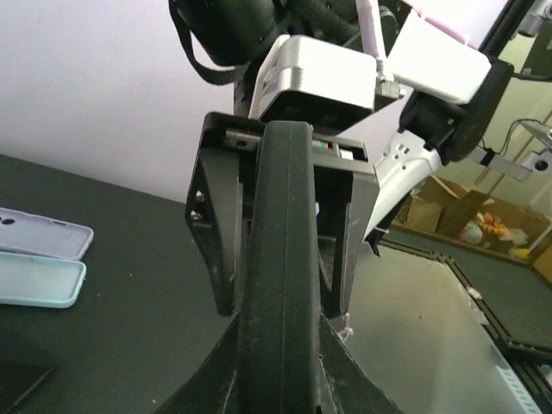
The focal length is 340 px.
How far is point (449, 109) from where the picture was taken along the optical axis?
0.41 m

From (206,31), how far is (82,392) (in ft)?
1.23

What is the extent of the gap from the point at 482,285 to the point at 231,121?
10.109 feet

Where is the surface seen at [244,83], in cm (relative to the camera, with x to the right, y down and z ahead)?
(-2.3, -9.0, 24.1)

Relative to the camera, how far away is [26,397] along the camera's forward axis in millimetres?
334

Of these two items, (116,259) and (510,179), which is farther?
(510,179)

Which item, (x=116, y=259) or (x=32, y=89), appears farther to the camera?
(x=32, y=89)

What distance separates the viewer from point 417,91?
44.3 centimetres

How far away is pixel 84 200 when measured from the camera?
604 millimetres

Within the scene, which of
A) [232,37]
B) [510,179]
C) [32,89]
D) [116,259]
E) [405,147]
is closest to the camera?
[232,37]

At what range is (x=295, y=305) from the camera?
57mm

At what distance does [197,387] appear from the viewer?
0.06 m

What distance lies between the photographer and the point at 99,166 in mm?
727

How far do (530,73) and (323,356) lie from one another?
0.89 metres

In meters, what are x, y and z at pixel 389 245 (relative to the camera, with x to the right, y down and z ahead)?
(0.295, 0.095, 0.890)

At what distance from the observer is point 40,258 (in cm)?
46.0

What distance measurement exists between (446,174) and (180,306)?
3004 millimetres

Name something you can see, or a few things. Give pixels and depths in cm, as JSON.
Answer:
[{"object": "lilac case", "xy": [43, 234], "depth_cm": 50.3}, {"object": "pale blue case", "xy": [39, 279], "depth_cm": 44.0}]
